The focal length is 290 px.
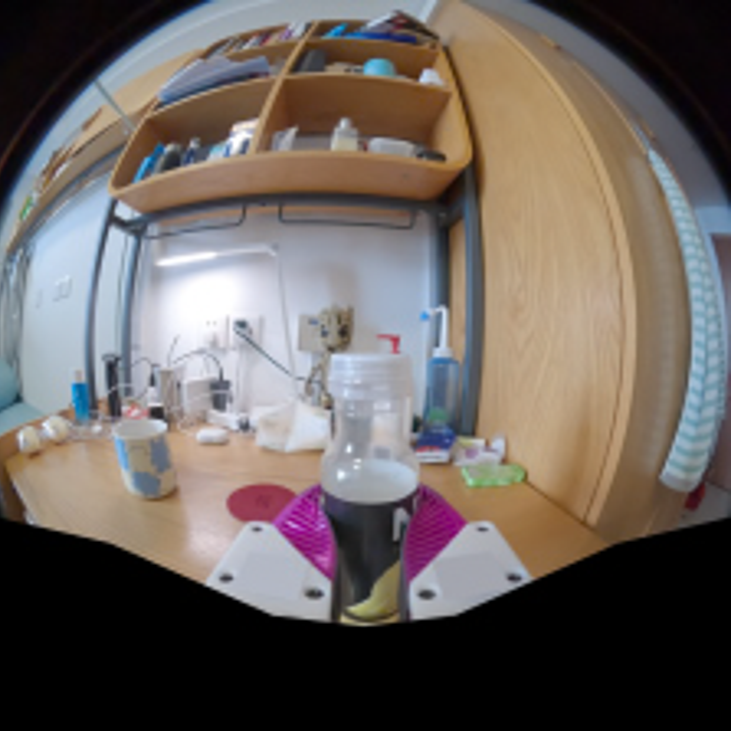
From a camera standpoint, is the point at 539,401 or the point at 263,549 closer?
the point at 263,549

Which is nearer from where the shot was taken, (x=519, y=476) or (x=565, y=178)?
(x=565, y=178)

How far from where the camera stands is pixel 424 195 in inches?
21.55

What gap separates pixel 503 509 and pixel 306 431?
332 mm

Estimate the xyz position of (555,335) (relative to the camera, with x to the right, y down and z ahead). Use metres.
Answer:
(0.248, -0.039, 0.312)

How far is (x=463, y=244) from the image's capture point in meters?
0.569

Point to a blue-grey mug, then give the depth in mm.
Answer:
[145,460], 240 mm

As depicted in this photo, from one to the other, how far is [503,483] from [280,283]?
63.6 centimetres

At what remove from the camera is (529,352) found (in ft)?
1.226

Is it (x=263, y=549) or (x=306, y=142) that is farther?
(x=306, y=142)

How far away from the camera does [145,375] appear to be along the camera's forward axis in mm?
639

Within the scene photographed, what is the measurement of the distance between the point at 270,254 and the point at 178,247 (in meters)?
0.291

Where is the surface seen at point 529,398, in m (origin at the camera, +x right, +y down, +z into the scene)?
(0.241, 0.048, 0.371)

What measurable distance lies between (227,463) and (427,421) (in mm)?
406

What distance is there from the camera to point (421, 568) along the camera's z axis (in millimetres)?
71

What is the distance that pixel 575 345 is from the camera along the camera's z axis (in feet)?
0.901

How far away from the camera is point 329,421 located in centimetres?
47.6

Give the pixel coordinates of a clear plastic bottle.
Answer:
[368,460]

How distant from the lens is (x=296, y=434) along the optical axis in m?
0.473
